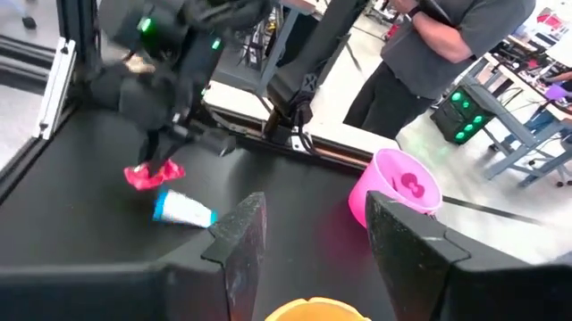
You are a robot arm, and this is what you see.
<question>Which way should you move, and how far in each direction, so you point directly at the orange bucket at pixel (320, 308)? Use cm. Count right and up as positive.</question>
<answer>[2.4, -18.1]</answer>
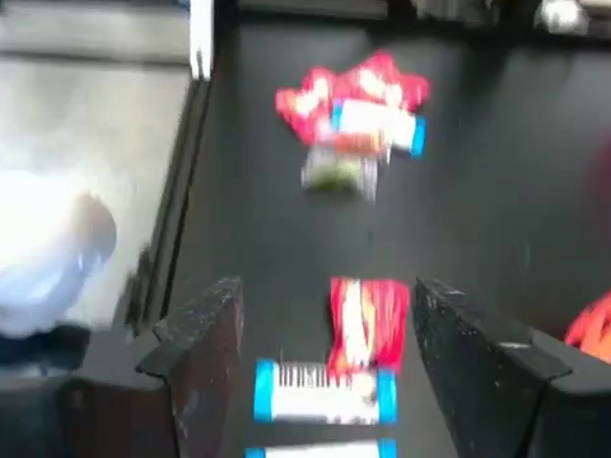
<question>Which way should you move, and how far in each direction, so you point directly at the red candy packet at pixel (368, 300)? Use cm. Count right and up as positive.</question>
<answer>[4.4, -9.9]</answer>
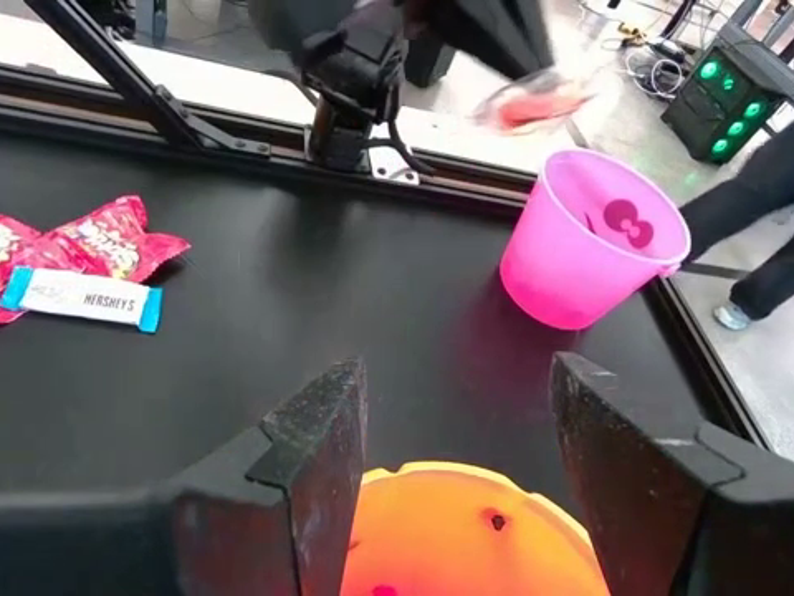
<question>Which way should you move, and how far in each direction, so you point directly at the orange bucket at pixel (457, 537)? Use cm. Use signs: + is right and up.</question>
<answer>[1.4, -14.1]</answer>
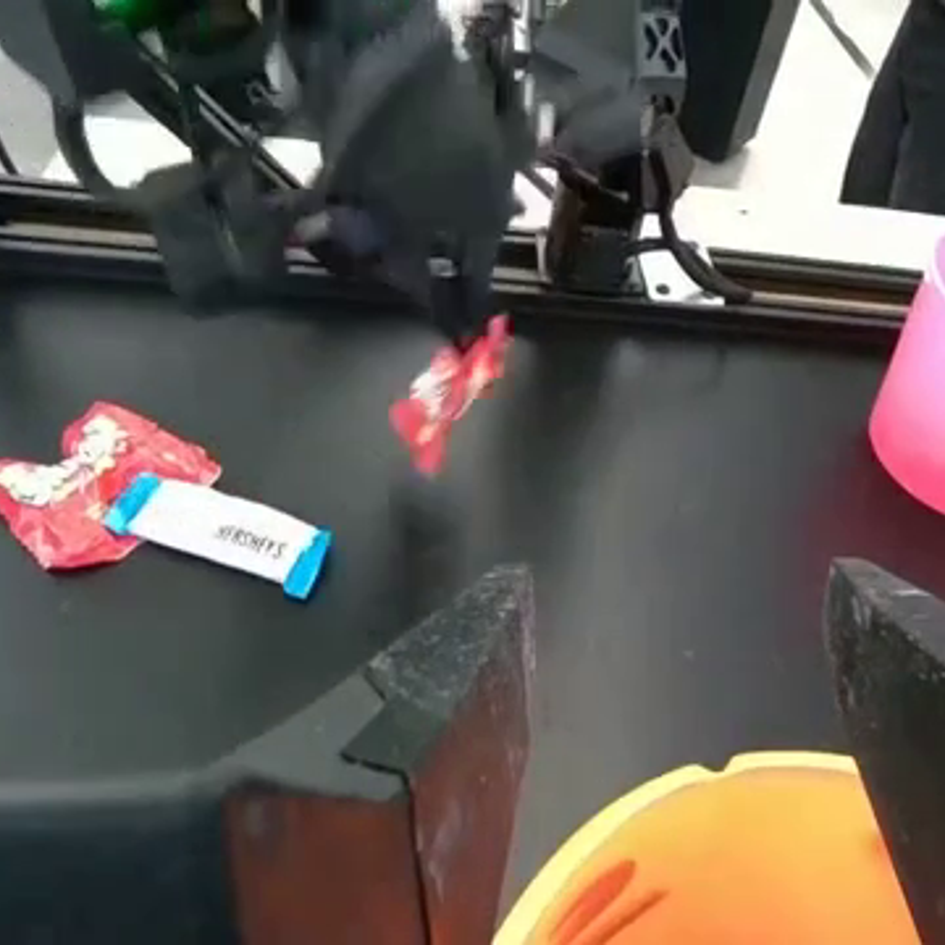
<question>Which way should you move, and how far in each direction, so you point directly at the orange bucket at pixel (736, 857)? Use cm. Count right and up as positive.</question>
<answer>[2.8, -12.5]</answer>
